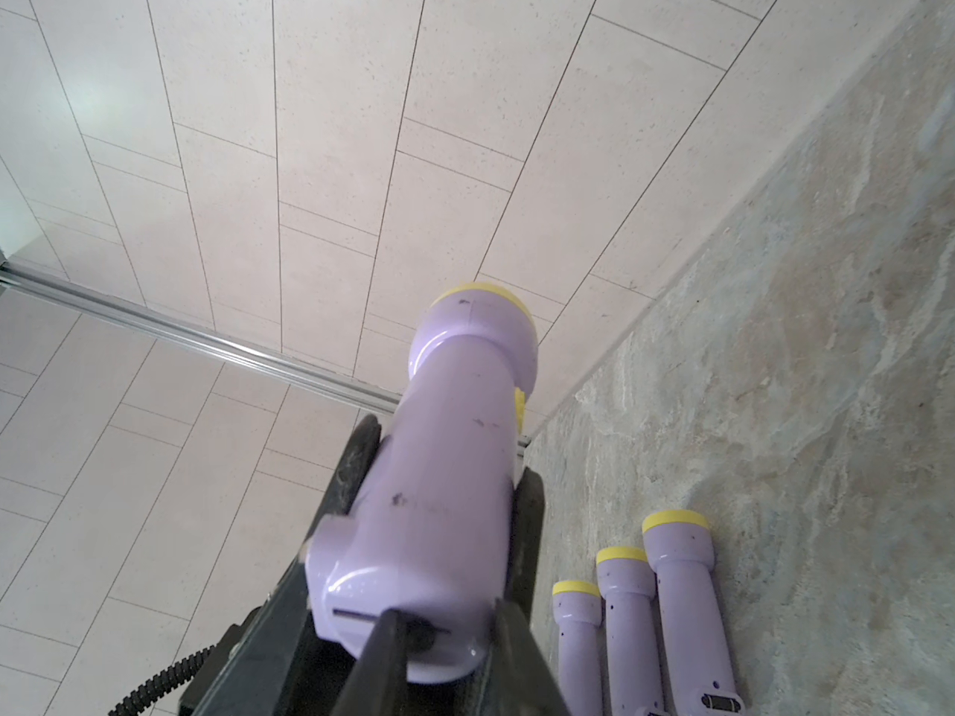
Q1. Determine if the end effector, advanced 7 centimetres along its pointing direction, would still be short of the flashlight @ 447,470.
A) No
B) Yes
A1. A

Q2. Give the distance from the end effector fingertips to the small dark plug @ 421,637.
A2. 8 millimetres

